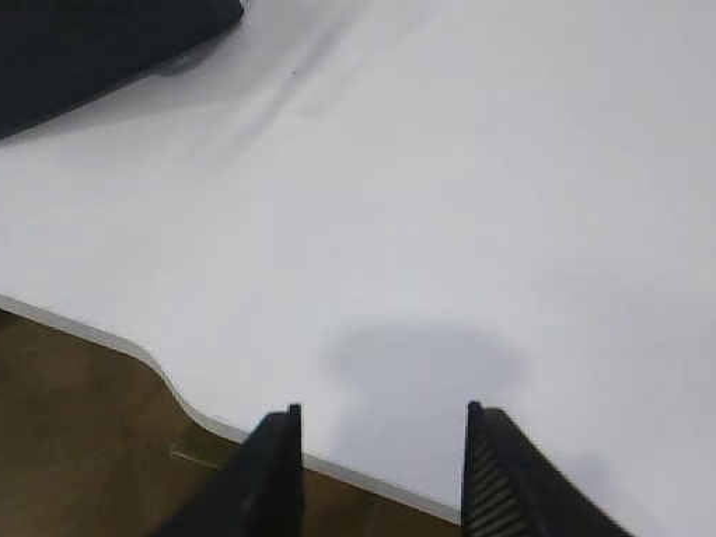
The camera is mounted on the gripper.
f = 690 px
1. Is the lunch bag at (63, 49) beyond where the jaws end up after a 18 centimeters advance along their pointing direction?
Yes
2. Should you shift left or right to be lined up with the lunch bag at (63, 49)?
left
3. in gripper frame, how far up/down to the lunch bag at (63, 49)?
Up by 4.3 centimeters
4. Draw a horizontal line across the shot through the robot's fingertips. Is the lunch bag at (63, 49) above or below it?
Above
